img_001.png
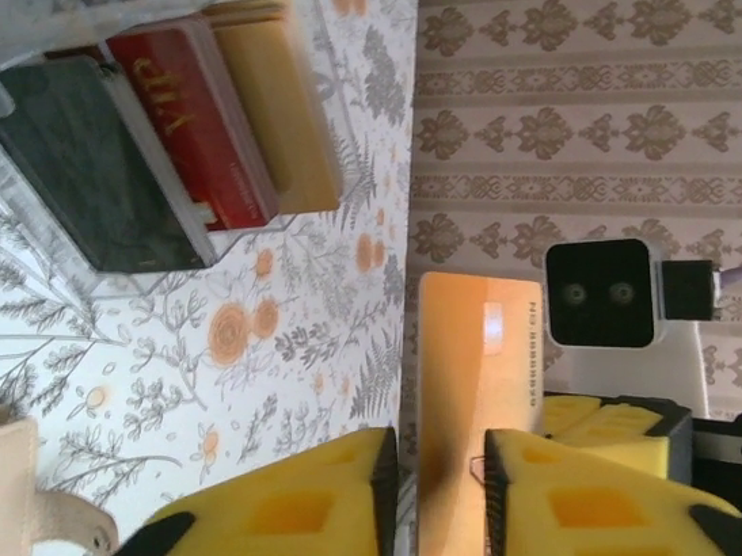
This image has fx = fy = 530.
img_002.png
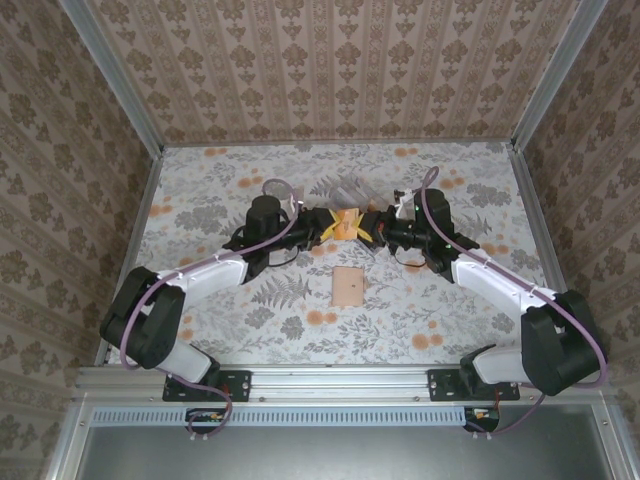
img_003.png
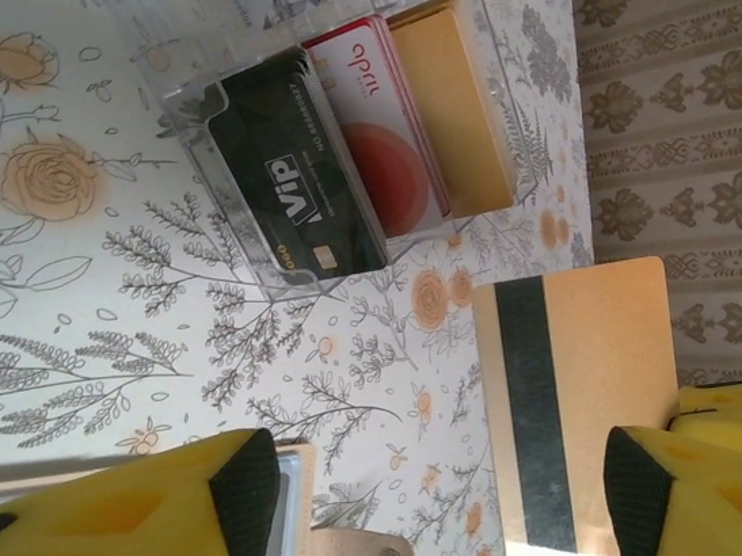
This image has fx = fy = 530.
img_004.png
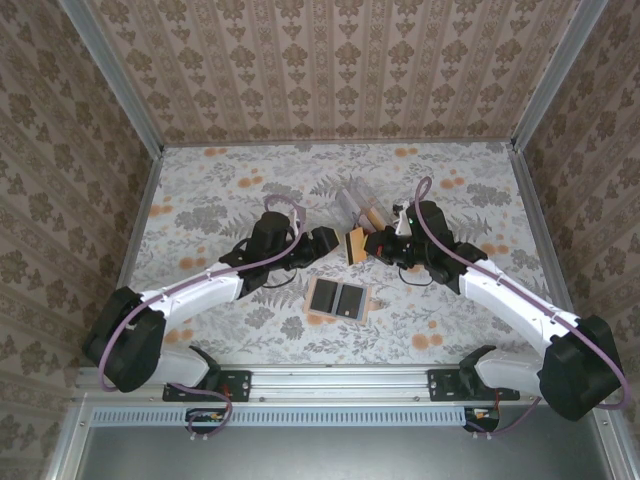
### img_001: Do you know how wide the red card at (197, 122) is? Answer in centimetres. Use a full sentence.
The red card at (197, 122) measures 3.4 cm across.

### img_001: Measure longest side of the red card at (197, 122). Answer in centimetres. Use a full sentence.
Based on the photo, the length of the red card at (197, 122) is estimated at 8.4 cm.

